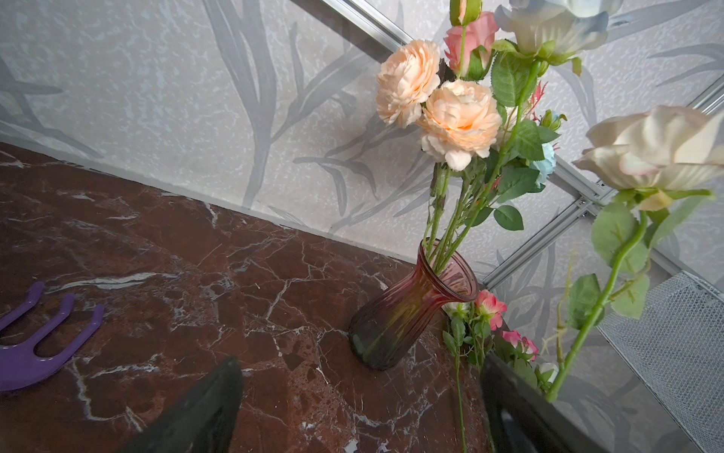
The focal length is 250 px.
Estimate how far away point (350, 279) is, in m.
0.55
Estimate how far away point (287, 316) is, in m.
0.42
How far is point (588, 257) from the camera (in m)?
0.69
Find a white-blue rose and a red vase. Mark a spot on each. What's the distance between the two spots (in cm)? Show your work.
White-blue rose: at (571, 22), depth ≈ 19.5 cm
Red vase: at (388, 324), depth ≈ 39.5 cm
Difference in the image plane ≈ 31.5 cm
Depth difference = 39.5 - 19.5 = 20.0 cm
Distance = √(difference in the image plane² + depth difference²) = √(31.5² + 20.0²) = 37.3 cm
